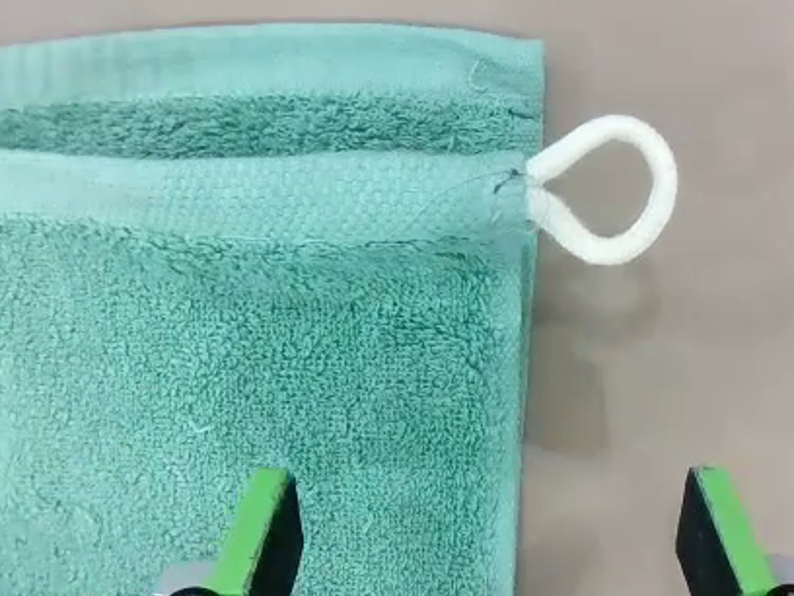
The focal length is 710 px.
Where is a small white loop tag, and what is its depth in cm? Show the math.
Pixel: (555, 217)
Opposite edges: (555, 237), (659, 134)
Span in pixels = √((659 - 555)² + (237 - 134)²) = 146 px
Real span ≈ 3.5 cm
Depth = focal length × real span / span in pixels = 710 × 3.5 / 146 = 17.0 cm
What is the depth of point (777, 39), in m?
0.159
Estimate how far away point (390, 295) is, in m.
0.163
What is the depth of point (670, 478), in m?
0.173
